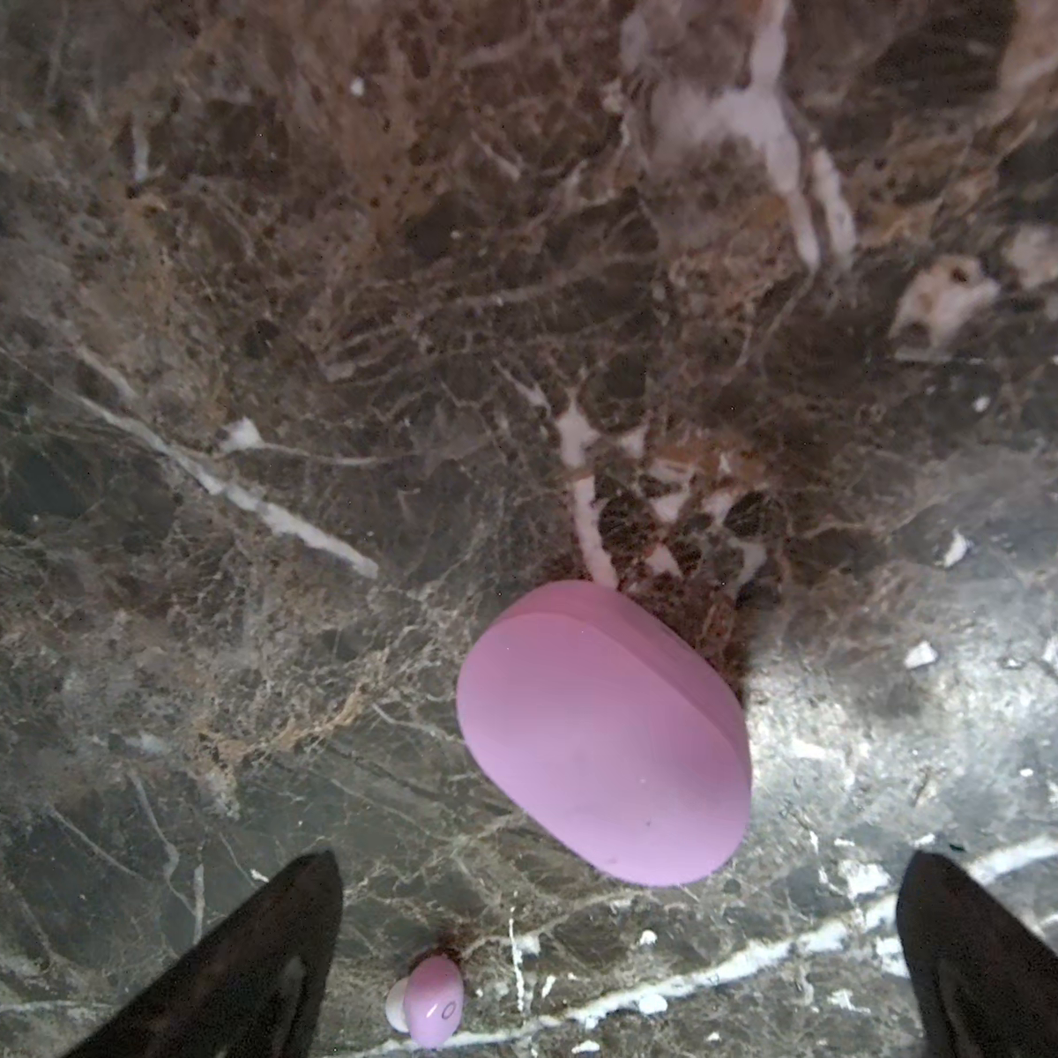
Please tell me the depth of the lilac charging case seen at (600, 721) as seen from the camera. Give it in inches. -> I'd say 4in.
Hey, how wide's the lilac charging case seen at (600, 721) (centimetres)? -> About 6cm, judging by the image.
